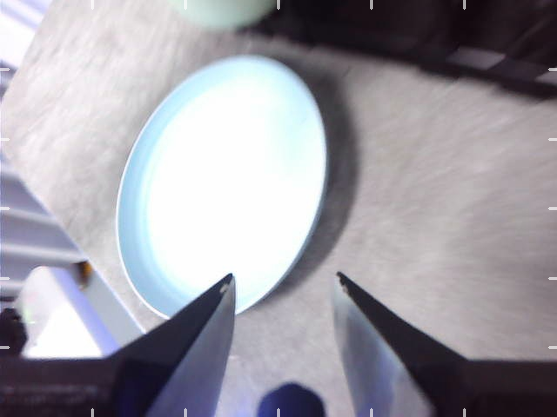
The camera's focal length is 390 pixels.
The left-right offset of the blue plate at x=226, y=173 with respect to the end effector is 0.047 m to the left.
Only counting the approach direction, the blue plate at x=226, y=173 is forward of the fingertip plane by 0.189 m.
